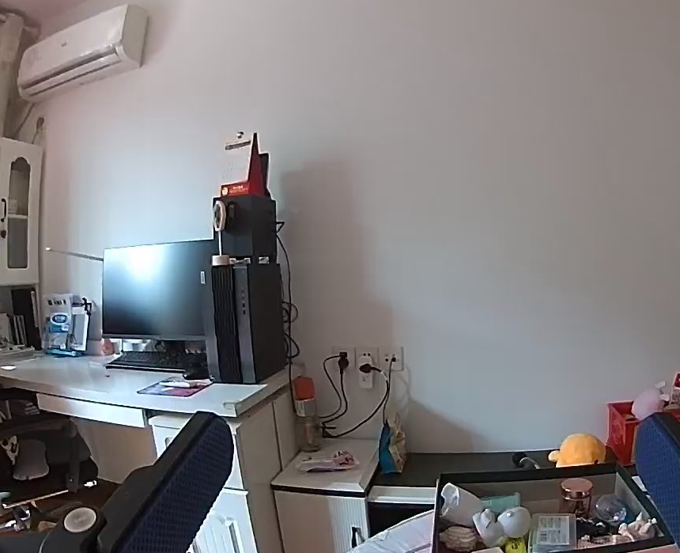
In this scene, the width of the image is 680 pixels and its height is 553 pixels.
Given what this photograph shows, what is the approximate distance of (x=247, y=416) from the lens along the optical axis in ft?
4.394

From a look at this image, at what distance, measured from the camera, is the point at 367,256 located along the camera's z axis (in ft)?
5.671

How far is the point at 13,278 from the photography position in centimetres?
203.5

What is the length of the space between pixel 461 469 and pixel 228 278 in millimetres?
964

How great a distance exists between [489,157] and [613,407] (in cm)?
99.2

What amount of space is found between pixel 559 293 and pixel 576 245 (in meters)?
0.178

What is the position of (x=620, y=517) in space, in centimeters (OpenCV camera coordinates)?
(35.2, 32.2, 50.3)

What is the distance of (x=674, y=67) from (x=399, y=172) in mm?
1174

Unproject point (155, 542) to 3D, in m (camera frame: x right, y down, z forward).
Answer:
(-0.038, 0.050, 0.079)

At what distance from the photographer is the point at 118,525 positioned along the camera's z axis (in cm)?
7.4

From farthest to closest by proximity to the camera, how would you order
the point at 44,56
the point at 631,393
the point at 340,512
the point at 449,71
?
the point at 44,56 > the point at 449,71 > the point at 631,393 > the point at 340,512

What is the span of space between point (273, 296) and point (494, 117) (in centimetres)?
99.8

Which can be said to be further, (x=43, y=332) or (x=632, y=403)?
(x=43, y=332)

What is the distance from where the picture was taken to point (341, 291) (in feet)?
5.745

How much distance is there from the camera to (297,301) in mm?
1795

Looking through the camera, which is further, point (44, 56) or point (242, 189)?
point (44, 56)

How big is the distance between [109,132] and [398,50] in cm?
138.1

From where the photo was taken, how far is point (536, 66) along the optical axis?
5.170ft

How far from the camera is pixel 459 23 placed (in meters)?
1.650

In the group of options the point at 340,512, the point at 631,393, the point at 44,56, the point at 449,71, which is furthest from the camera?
the point at 44,56

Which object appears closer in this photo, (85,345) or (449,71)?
(449,71)

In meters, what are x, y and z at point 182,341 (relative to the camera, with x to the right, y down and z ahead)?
(-0.592, 0.236, 1.738)

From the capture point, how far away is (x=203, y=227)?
6.250 feet
